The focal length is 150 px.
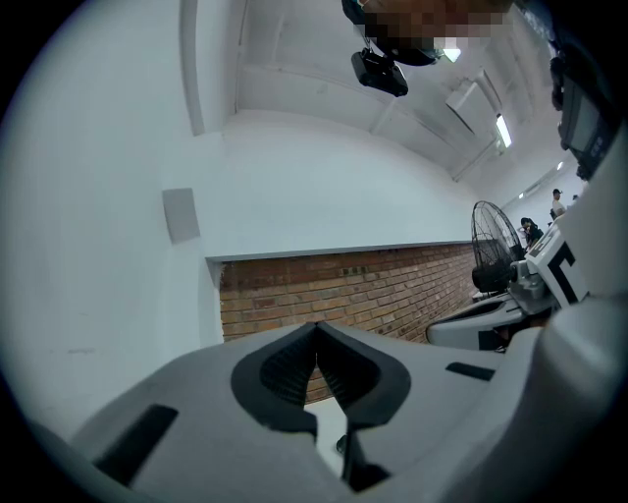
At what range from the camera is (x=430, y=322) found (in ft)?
3.060

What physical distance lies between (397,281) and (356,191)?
736 mm

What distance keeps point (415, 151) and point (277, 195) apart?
9.113 feet

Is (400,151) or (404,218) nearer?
(404,218)

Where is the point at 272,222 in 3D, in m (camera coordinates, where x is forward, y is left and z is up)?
(0.744, 0.218, 0.146)

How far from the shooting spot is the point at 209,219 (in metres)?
0.645

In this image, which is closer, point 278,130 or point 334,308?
point 334,308

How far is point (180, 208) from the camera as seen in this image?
47.1cm

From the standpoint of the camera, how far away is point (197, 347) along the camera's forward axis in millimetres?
405

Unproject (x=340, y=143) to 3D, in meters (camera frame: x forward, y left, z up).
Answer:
(1.280, -0.257, 1.067)

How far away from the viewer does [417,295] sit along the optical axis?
39.36 inches

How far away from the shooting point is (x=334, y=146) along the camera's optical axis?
122.1 centimetres

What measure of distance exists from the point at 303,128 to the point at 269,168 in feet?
2.642

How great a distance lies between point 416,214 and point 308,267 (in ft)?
3.558

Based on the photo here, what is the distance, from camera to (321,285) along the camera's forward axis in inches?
33.33

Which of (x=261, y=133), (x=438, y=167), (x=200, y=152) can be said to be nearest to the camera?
(x=200, y=152)

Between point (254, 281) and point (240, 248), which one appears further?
point (254, 281)

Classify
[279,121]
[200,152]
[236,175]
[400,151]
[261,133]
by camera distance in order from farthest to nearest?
[400,151], [279,121], [261,133], [236,175], [200,152]

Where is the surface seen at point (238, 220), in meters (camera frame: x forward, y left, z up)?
(0.696, 0.383, 0.152)

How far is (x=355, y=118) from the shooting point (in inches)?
59.10

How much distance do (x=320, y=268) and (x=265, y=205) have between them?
48.2cm

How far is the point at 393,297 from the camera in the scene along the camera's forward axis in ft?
3.074

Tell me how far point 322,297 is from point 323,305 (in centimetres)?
4.5
